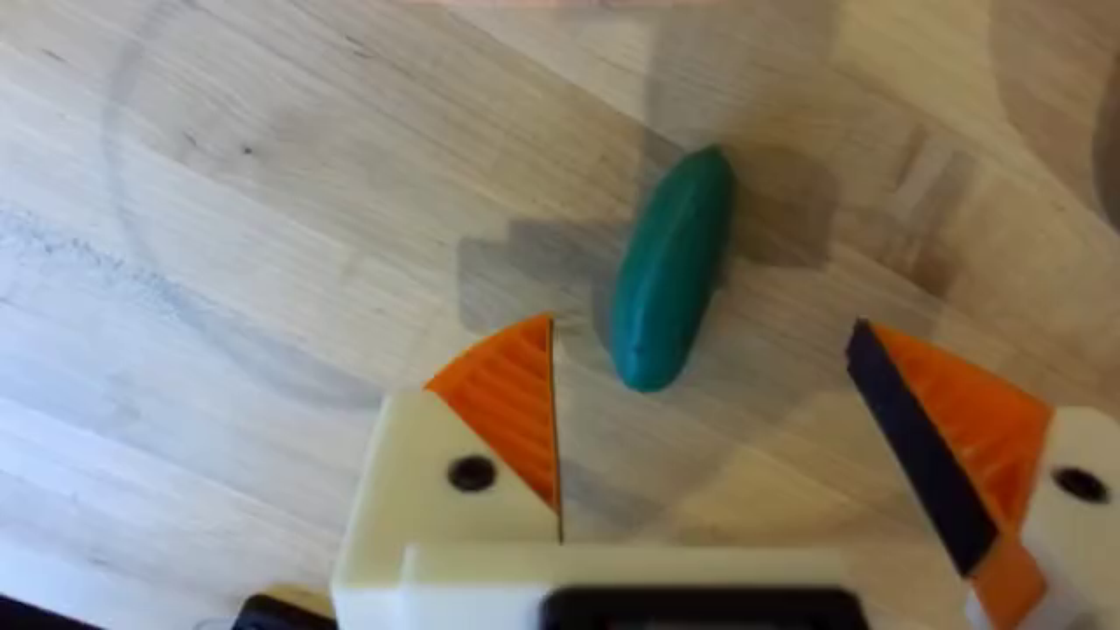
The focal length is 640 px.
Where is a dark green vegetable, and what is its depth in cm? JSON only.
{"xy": [683, 233], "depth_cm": 20.7}
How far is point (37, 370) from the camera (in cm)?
27.0
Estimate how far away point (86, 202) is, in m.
0.237
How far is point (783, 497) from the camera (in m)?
0.286
